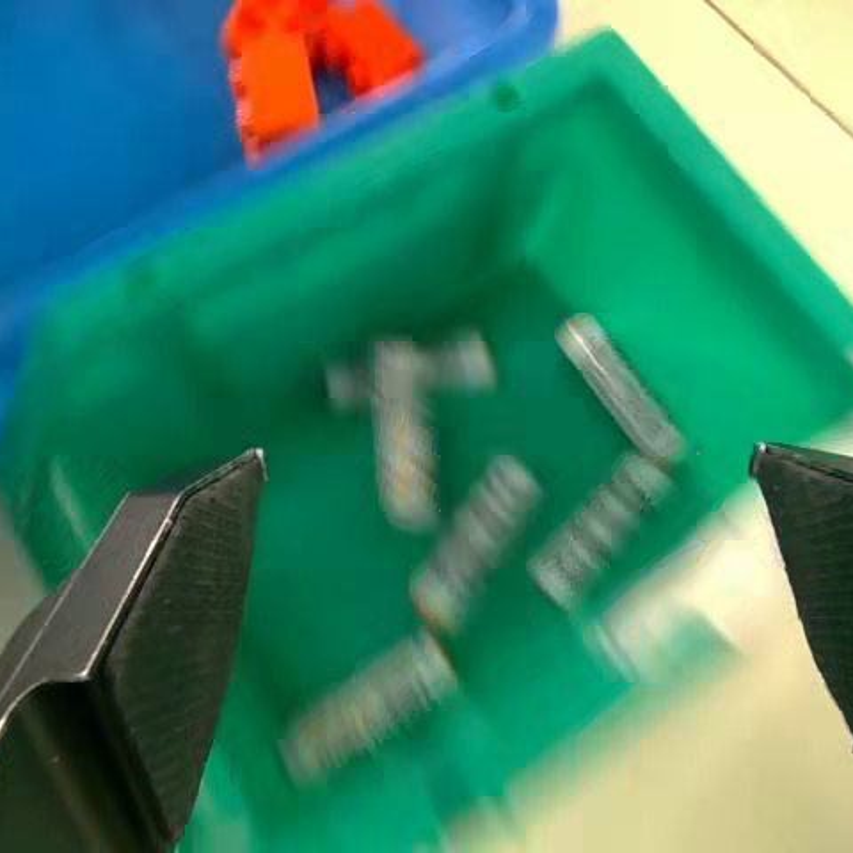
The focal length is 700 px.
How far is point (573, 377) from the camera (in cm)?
21.3
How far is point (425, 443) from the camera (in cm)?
20.4
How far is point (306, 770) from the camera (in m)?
0.170
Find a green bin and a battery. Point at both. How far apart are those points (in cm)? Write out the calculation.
Green bin: at (560, 194), depth ≈ 19.5 cm
Battery: at (493, 516), depth ≈ 19.8 cm
Difference across the image ≈ 9.2 cm
Depth difference = 19.8 − 19.5 = 0.3 cm
Distance = √(difference across the image² + depth difference²) = √(9.2² + 0.3²) = 9.2 cm
